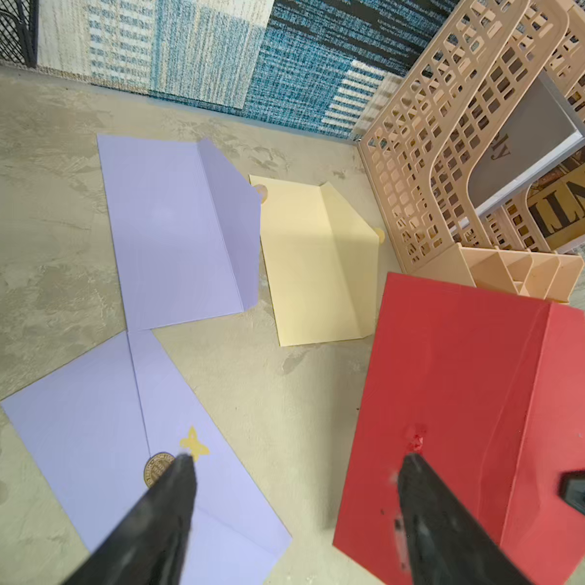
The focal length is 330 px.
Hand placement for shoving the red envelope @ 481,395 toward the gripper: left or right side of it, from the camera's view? right
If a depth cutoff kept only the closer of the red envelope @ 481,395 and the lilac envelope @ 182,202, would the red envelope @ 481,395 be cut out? no
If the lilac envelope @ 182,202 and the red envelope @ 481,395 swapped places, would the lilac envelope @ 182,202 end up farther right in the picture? yes
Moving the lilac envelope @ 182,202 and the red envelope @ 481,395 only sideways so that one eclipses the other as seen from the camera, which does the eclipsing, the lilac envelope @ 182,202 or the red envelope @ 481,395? the red envelope
